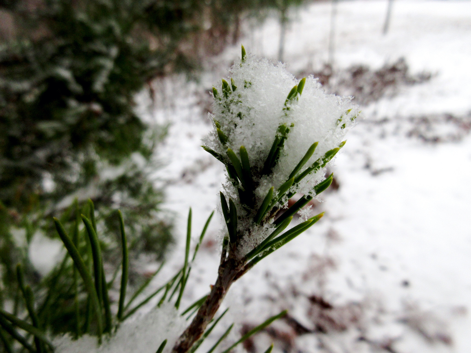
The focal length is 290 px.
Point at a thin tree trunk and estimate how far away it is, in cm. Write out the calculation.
Position in the image: (282, 33)
Edge pixels: (280, 61), (284, 7)
Span in the image = √((284 - 280)² + (61 - 7)²) = 54 px
True span ≈ 70.0 cm
Depth = focal length × true span / span in the image = 290 × 70.0 / 54 = 375.9 cm
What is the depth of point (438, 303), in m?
0.700
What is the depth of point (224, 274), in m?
0.152
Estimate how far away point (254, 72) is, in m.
0.138
